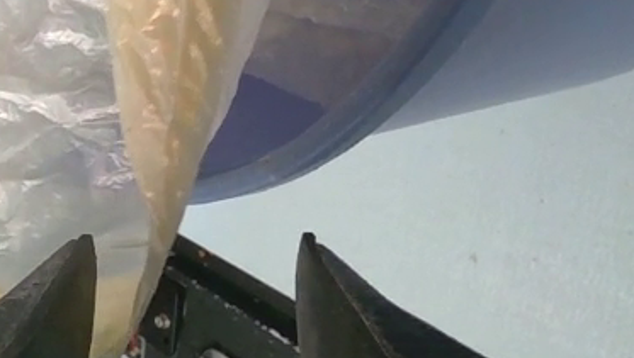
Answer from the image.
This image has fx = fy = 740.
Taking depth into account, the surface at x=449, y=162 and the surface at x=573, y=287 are 10 cm apart.
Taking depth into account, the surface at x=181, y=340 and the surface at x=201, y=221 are 11 cm apart.
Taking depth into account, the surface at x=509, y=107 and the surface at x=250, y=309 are 27 cm apart.
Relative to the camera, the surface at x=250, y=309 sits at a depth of 59 cm.
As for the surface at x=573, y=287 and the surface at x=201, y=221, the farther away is the surface at x=201, y=221.
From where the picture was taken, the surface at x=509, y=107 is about 42 cm away.
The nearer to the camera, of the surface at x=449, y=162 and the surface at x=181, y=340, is the surface at x=449, y=162.
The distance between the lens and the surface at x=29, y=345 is 9 cm.
